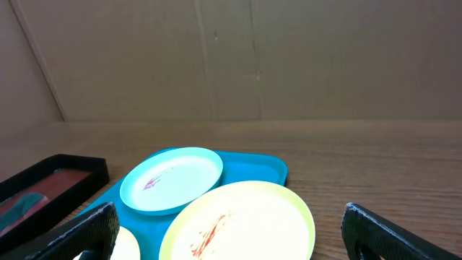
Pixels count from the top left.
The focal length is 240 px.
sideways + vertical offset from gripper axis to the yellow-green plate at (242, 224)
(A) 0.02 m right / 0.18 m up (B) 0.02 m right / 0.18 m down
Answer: B
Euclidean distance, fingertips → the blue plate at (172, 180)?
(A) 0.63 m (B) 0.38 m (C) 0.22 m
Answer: B
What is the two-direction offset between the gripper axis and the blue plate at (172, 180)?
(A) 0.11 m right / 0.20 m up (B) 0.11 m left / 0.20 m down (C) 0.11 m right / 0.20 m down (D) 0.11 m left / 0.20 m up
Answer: B
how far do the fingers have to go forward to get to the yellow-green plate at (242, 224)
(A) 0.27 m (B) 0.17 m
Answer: B
